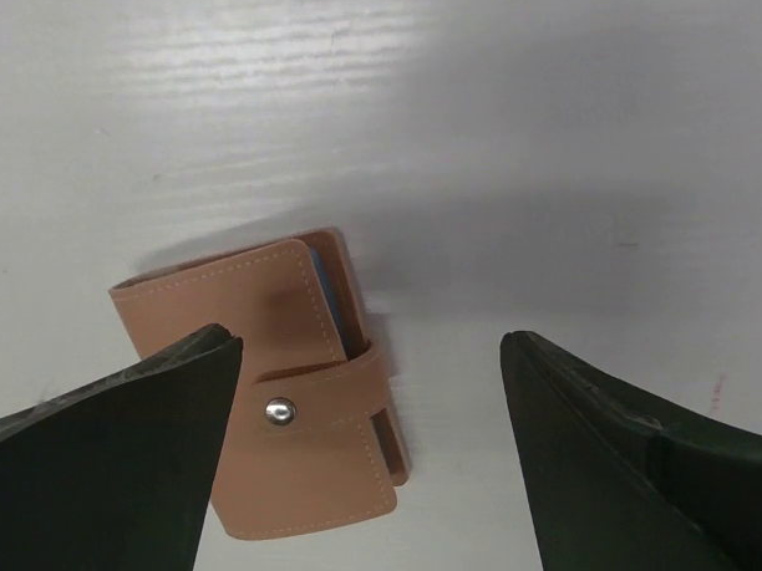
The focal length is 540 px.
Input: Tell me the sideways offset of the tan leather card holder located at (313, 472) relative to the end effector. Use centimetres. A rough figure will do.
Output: left 2
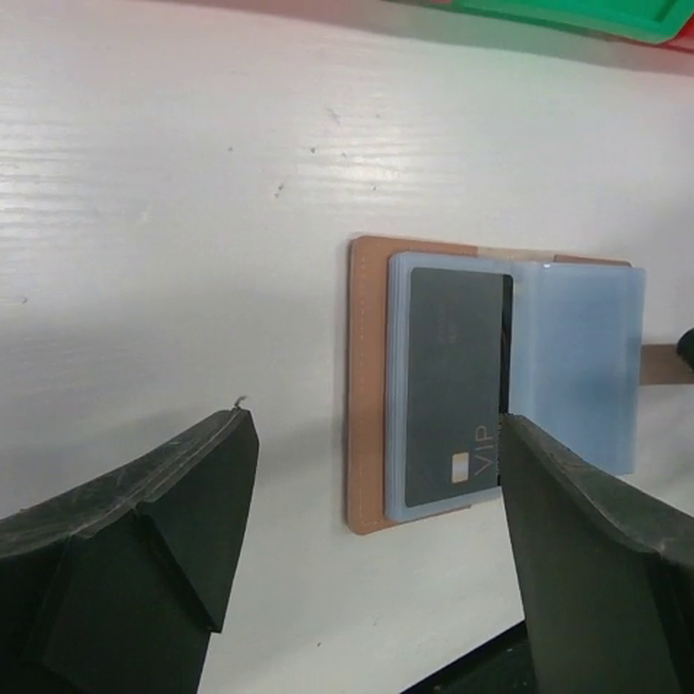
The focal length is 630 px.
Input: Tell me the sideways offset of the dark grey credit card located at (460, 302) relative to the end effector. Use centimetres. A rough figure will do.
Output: right 3
